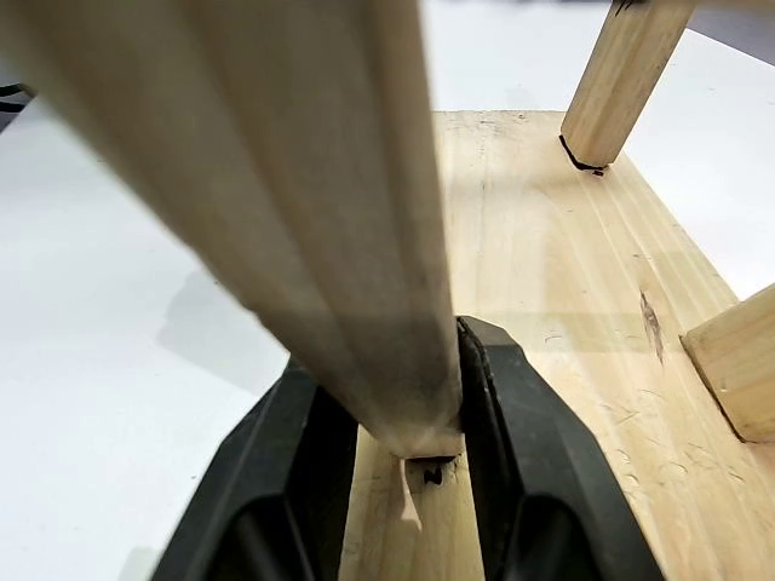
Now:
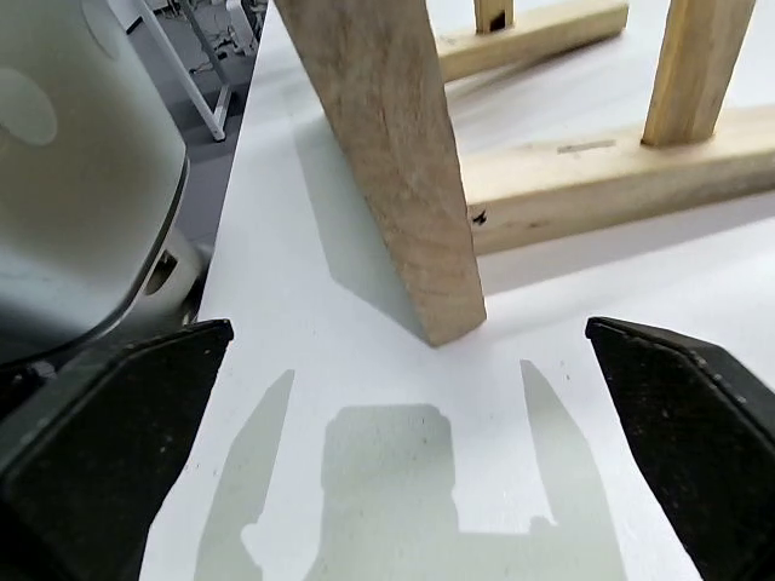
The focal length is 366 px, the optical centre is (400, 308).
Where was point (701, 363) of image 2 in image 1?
on the gripper
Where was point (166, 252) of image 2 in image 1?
out of view
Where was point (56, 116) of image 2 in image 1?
out of view
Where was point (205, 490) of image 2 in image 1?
out of view
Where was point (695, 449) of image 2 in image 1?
on the gripper
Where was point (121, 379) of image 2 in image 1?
on the gripper
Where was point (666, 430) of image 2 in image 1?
on the gripper
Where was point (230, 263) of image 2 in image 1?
out of view
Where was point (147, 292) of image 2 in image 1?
out of view
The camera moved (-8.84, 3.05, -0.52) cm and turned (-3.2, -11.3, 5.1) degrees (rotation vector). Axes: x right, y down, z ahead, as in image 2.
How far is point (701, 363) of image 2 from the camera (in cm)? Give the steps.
Same point in image 1: it moves with the camera, so can't triangulate
Estimated depth ≈ 6.2 cm
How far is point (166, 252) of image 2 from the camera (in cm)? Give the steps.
Same point in image 1: out of view, so can't triangulate
Estimated depth ≈ 18.5 cm
